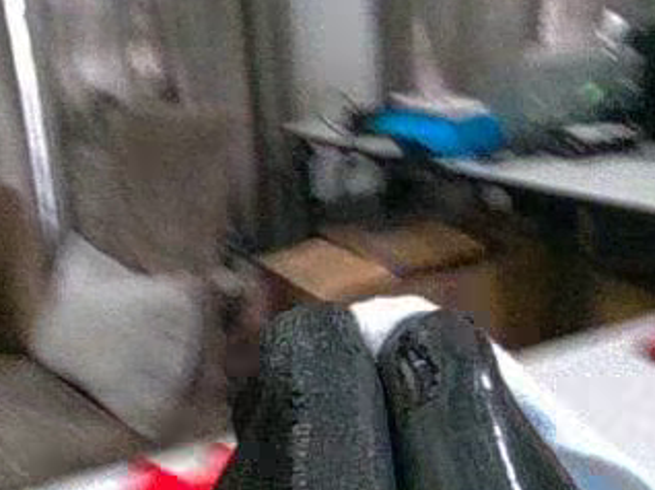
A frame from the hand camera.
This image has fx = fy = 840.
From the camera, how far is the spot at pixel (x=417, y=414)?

7.5 cm

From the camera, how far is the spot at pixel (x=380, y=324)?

9.3 cm

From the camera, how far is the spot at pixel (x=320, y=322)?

9.1 cm

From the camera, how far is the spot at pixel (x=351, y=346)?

8.7 cm

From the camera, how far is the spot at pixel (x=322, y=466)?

6.5 cm

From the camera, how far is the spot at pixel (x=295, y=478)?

6.4 cm

